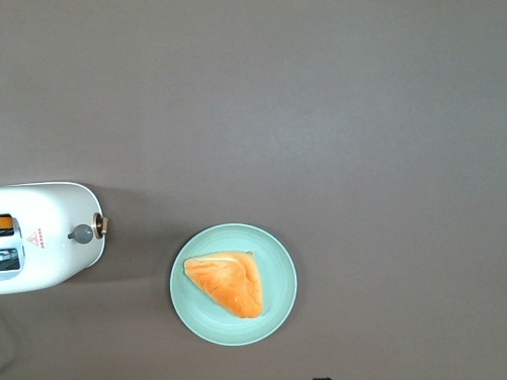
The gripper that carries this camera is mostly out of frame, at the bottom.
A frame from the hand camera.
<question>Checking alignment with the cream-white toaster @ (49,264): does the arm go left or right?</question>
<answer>left</answer>
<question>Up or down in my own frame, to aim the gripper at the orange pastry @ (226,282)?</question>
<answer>down</answer>
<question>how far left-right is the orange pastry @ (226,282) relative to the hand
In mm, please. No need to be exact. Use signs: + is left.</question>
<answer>-9</answer>
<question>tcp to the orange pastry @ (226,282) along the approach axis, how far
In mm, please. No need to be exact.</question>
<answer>434</answer>
